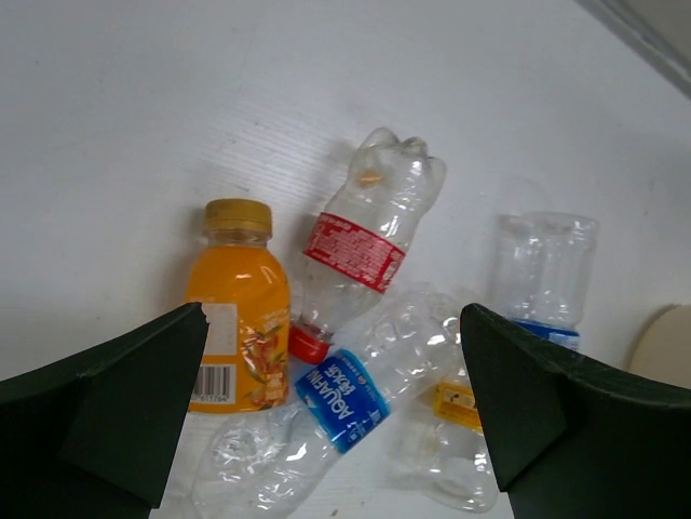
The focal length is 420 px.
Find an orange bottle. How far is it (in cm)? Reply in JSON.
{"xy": [238, 314], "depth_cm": 21.9}
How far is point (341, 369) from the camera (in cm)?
26.6
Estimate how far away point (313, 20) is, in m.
0.285
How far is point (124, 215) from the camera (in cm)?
24.4
